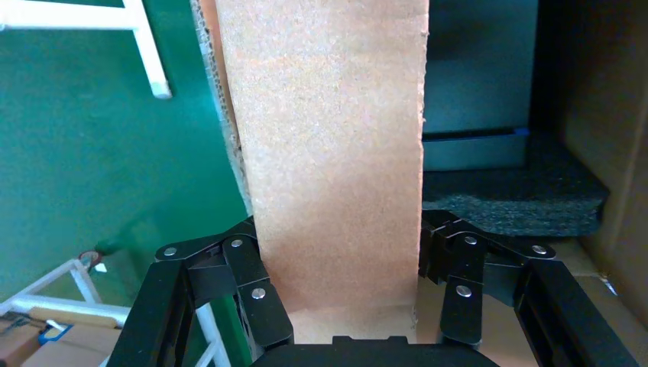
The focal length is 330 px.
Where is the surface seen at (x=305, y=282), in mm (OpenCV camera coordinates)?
(-7, 35, 123)

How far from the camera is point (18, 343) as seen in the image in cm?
95.6

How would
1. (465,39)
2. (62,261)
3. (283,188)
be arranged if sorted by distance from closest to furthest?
(283,188) < (465,39) < (62,261)

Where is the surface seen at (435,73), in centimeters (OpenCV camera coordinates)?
(12.9, -13.4, 38.7)

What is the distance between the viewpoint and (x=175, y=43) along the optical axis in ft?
2.480

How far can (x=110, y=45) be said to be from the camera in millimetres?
806

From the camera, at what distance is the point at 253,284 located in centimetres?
9.9

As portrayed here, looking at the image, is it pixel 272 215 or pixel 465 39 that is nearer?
pixel 272 215

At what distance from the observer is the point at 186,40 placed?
745 mm

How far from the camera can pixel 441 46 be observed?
37.2 cm

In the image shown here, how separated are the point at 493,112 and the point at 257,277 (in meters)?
0.383

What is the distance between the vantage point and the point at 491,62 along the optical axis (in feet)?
1.204

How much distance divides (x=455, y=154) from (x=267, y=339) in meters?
0.374

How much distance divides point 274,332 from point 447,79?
0.379 m

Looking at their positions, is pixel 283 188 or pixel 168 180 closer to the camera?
pixel 283 188

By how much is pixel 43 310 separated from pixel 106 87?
72.6cm

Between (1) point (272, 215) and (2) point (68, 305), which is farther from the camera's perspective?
(2) point (68, 305)

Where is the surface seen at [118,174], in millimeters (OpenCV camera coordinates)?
(-648, -40, 1039)

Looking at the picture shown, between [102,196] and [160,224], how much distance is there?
22.0 centimetres

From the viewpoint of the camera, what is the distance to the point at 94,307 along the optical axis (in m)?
1.016

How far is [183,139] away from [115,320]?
0.585 m

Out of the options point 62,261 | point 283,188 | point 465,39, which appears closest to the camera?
point 283,188

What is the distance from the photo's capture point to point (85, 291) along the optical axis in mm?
1295
